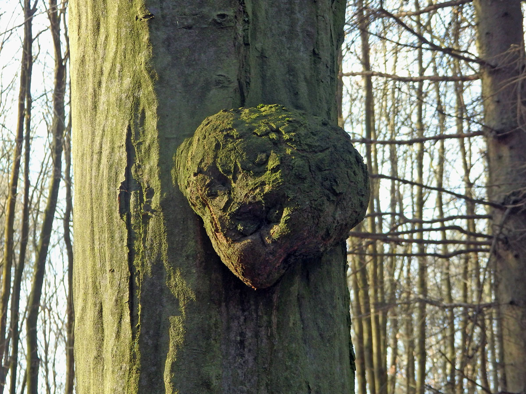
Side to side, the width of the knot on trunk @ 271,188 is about 29.0 centimetres.
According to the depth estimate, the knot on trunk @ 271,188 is 115.7 centimetres from the camera.
